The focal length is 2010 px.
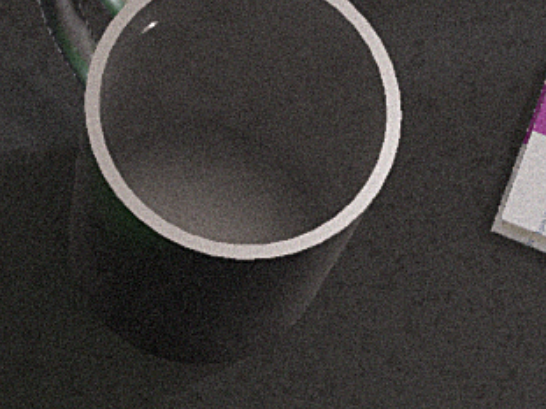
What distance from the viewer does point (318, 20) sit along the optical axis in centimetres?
45.8

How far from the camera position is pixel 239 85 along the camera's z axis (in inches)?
20.16

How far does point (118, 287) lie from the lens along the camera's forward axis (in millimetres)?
484

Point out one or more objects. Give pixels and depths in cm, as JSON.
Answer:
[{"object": "mug", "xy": [215, 143], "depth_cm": 54.0}]

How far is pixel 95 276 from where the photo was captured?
0.50 meters
